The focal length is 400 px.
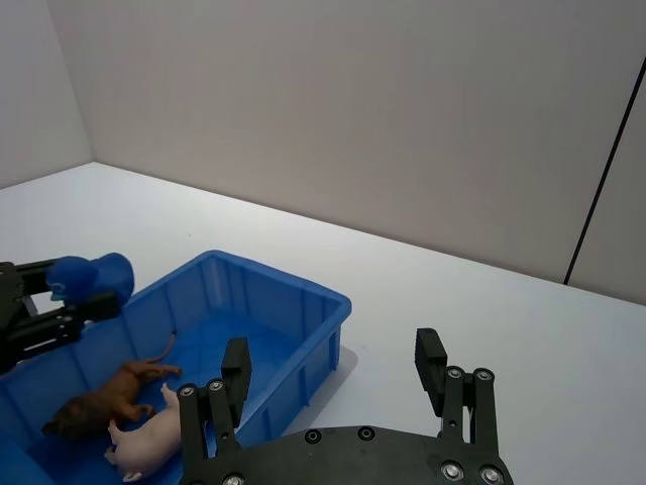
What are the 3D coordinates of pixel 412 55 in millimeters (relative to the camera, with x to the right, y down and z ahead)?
(107, -222, 467)

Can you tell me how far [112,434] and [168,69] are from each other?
595 mm

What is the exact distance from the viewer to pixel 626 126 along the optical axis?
15.40 inches

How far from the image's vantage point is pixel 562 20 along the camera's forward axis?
382 mm

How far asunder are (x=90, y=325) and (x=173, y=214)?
1.217 ft

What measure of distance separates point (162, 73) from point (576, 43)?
0.617 m

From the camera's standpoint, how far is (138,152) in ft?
2.709

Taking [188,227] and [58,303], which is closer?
[58,303]

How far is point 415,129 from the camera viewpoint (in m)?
0.506

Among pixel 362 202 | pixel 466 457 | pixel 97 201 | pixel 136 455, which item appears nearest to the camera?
pixel 466 457

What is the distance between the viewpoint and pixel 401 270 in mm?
519

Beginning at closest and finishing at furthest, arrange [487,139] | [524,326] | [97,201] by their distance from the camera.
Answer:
[524,326], [487,139], [97,201]

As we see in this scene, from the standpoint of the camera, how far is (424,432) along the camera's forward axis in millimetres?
320

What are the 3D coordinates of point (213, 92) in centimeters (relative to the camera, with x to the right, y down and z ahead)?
(-17.7, -24.6, 64.8)

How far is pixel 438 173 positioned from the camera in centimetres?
51.5

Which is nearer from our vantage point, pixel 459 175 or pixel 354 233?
pixel 459 175

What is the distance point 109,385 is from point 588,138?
51.5cm

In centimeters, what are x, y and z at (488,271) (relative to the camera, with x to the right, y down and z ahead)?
(21.4, 3.6, 51.0)

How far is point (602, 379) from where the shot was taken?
1.183 feet

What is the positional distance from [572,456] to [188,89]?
0.703 metres

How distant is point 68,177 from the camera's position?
825 millimetres

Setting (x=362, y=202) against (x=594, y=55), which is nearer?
(x=594, y=55)

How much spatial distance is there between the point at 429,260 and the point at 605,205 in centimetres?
20.6
